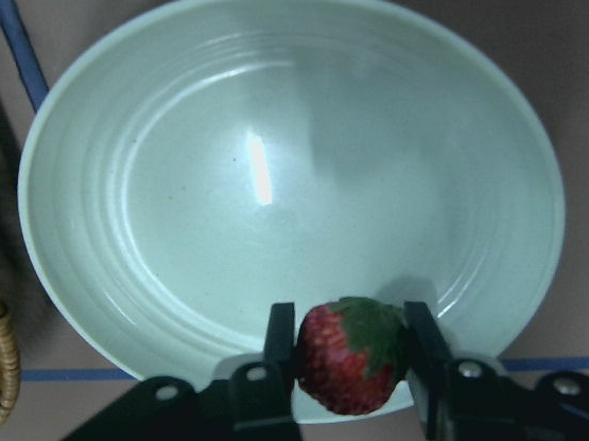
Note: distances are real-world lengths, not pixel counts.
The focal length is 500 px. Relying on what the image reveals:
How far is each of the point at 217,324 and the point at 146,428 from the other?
5.48 inches

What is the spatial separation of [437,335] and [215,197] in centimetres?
10.2

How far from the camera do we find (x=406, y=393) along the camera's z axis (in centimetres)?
21.6

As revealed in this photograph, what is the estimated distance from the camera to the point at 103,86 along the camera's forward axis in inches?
6.27

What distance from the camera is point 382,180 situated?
0.187 meters

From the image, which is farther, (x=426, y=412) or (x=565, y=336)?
(x=565, y=336)

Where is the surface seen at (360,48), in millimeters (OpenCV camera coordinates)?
(20, -53, 152)

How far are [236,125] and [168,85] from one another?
1.04 inches

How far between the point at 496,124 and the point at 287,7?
7.6 cm

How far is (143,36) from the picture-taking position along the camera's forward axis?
147 mm

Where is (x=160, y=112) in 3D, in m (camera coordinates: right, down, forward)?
(-0.047, -0.038, 0.175)

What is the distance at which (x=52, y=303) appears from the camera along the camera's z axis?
0.798 ft

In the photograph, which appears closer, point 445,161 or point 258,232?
point 445,161

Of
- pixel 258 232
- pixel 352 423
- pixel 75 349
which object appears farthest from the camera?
pixel 352 423

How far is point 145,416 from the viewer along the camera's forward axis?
98 millimetres

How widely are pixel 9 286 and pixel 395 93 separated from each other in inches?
7.73

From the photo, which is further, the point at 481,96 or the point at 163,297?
the point at 163,297

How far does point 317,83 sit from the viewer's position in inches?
6.51

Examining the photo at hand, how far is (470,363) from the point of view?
113 mm

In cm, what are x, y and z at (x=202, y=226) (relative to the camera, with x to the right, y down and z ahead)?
(-3.7, 0.2, 20.3)

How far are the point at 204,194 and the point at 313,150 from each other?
0.153 feet

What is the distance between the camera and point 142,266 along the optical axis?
214mm

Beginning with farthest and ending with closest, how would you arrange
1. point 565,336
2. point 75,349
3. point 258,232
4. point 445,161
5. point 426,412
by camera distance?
1. point 75,349
2. point 565,336
3. point 258,232
4. point 445,161
5. point 426,412
